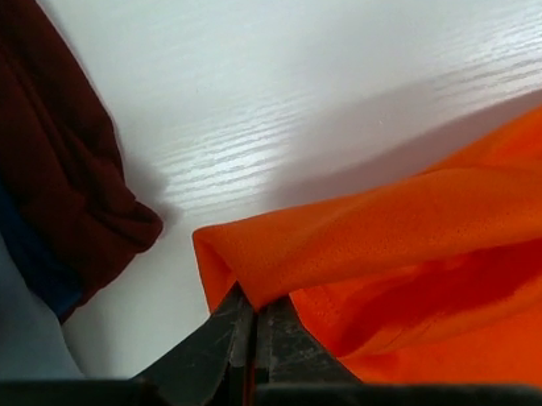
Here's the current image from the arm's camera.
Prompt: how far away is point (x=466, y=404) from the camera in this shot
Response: About 3 cm.

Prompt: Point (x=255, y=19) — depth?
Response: The camera is 23 cm from point (x=255, y=19).

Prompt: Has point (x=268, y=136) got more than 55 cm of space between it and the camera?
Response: No

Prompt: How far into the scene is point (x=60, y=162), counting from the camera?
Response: Somewhere near 22 cm.

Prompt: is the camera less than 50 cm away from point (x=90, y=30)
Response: Yes

